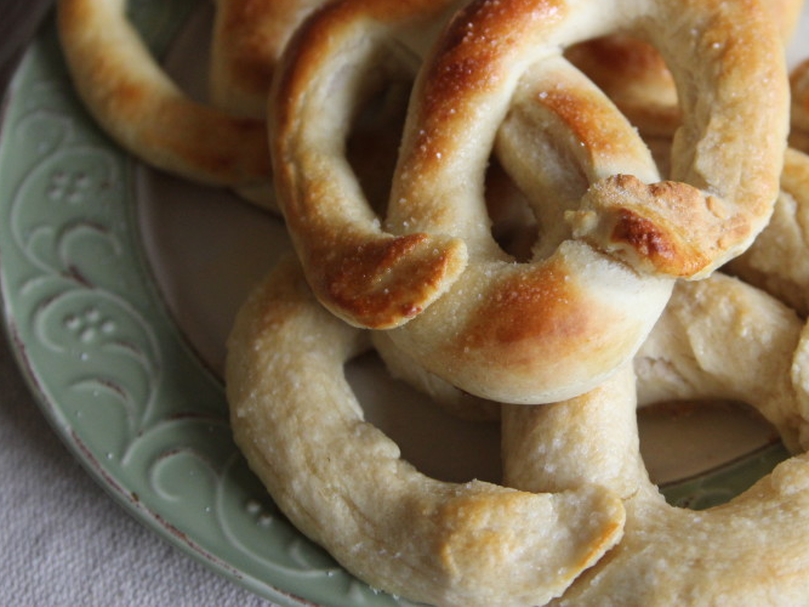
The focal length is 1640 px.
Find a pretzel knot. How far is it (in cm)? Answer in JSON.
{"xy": [543, 158], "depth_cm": 36.9}
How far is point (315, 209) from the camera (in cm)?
36.5
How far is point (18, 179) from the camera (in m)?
0.421
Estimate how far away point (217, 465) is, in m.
0.376
